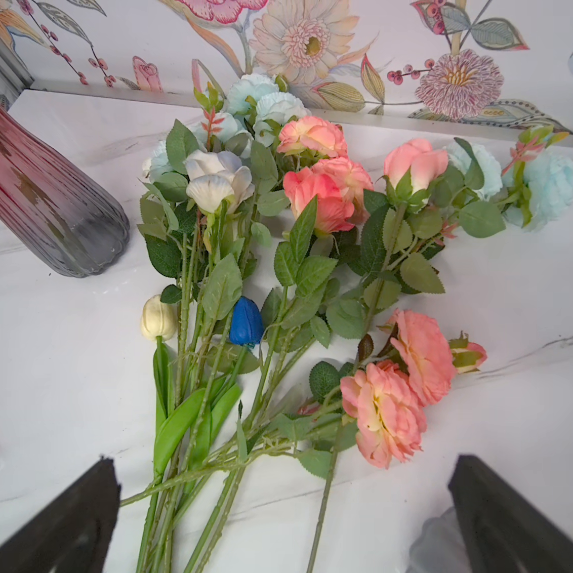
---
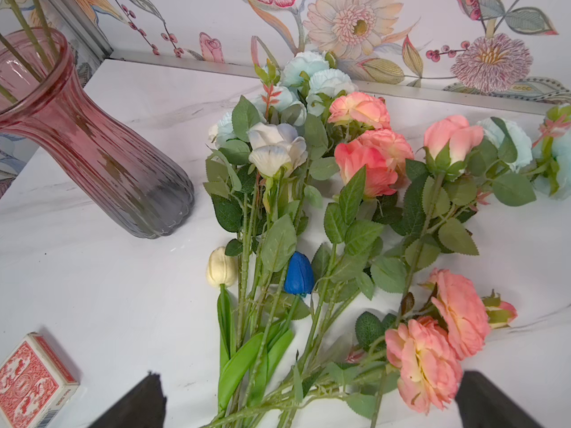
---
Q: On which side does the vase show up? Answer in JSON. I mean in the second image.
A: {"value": "left"}
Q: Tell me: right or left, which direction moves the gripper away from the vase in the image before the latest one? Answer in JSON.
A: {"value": "right"}
